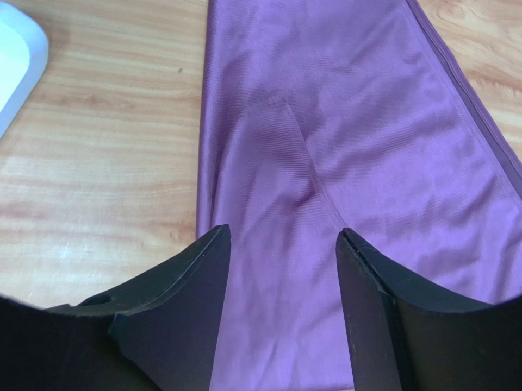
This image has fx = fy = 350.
The lateral correction needed for the flat napkin located at (364,138) is to the right.
Counting only the direction the gripper points, the flat napkin located at (364,138) is ahead of the jaw tips by 117 mm.
